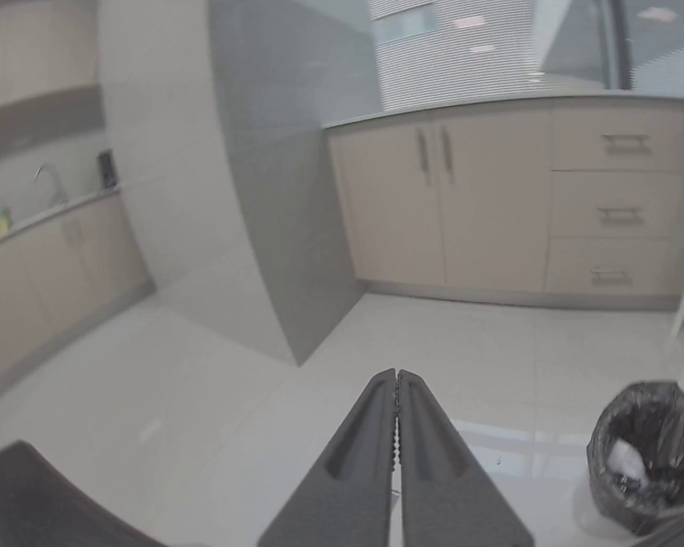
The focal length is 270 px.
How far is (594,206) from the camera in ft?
1.939

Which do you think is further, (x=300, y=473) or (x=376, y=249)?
(x=376, y=249)

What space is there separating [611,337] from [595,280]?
212 mm

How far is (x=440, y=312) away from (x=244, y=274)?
75.8cm

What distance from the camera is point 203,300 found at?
1179 millimetres

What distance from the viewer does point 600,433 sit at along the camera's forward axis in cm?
29.5

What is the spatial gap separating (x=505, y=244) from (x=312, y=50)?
0.996 m

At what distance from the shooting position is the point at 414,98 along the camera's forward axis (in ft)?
3.837

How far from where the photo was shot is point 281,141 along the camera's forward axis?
0.800m

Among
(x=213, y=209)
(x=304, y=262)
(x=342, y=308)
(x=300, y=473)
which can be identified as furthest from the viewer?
(x=342, y=308)

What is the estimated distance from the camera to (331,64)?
0.903m

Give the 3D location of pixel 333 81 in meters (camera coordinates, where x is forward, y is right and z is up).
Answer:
(0.935, -0.062, 0.762)

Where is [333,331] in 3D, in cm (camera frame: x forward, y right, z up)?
(114.6, -3.8, -24.2)

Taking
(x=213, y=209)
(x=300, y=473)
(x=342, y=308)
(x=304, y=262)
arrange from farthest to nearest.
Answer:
(x=342, y=308) > (x=304, y=262) > (x=213, y=209) > (x=300, y=473)

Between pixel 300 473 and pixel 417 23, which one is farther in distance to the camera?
pixel 417 23

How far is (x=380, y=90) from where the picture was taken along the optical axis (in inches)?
48.54

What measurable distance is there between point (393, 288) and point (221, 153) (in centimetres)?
89.8

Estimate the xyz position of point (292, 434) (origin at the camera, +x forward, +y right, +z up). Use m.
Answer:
(0.760, -0.156, -0.470)

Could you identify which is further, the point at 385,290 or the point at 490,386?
the point at 385,290

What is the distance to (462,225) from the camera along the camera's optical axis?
87.3 centimetres

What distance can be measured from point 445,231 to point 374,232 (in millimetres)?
293

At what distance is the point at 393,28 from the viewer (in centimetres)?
101.8

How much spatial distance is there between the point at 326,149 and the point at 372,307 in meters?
0.703
